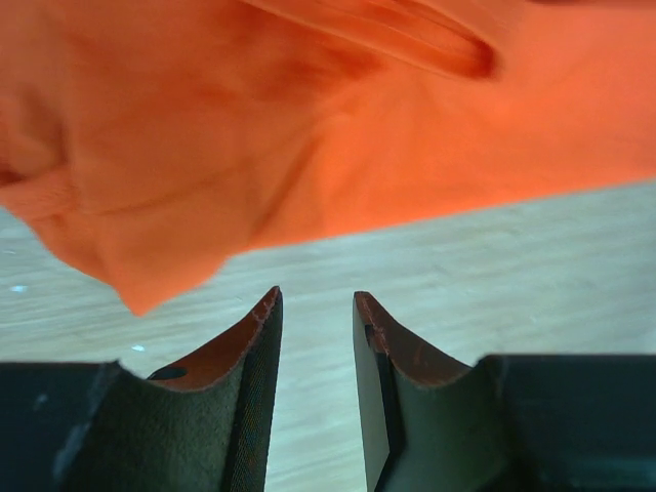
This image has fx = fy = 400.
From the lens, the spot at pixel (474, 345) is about 0.289 m away.
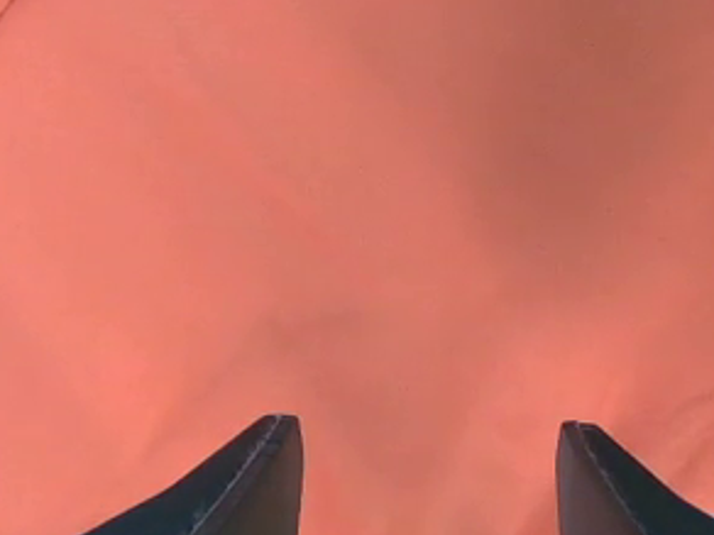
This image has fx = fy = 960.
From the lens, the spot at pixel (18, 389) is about 0.316 m away.
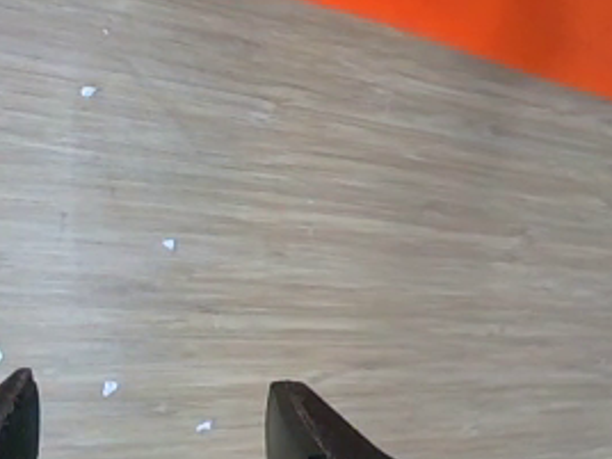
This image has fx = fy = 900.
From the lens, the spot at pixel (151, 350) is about 0.306 m away.
